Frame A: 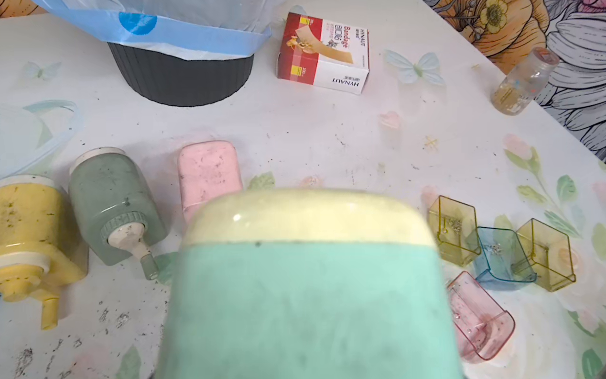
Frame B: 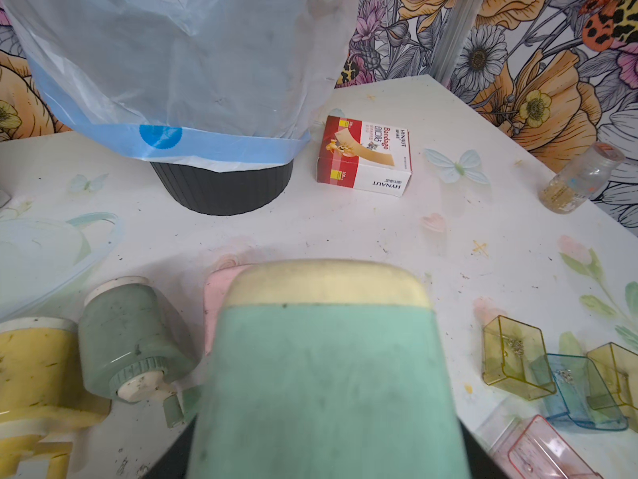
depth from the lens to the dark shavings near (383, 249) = 34.7 cm.
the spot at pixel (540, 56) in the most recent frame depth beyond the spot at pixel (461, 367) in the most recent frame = 20.6 cm.
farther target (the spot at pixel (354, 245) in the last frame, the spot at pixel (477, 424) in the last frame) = The spot at pixel (354, 245) in the last frame.
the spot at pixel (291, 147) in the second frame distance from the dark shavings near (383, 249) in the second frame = 16.6 cm.
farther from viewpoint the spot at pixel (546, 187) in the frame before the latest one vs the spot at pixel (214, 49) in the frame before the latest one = The spot at pixel (546, 187) in the frame before the latest one.
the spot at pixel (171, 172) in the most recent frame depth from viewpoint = 30.4 cm.
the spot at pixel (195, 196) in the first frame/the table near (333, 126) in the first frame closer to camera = The spot at pixel (195, 196) in the first frame.
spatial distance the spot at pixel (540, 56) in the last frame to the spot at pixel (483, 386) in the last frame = 56.2 cm.
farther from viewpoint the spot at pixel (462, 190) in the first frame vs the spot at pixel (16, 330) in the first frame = The spot at pixel (462, 190) in the first frame.
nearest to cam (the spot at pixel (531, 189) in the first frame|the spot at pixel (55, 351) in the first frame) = The spot at pixel (55, 351) in the first frame.
